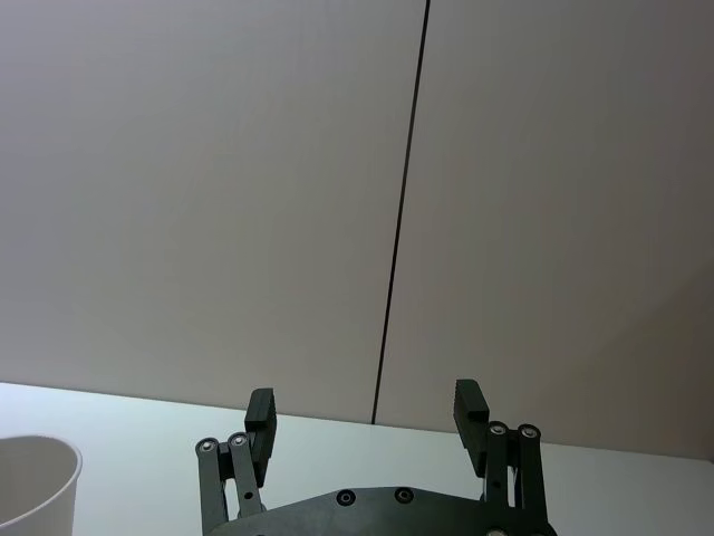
nearest pick (pixel [108, 73], pixel [23, 485]): pixel [23, 485]
pixel [122, 211] distance from lens: 0.492 m
camera-nearest of pixel [629, 101] and pixel [558, 447]: pixel [629, 101]
depth reading for pixel [314, 86]: 0.453 m
estimated depth of pixel [399, 207]: 0.488 m
Distance (pixel [122, 211], pixel [23, 485]): 0.294 m
spatial distance pixel [314, 86] to pixel [108, 73]: 0.216 m
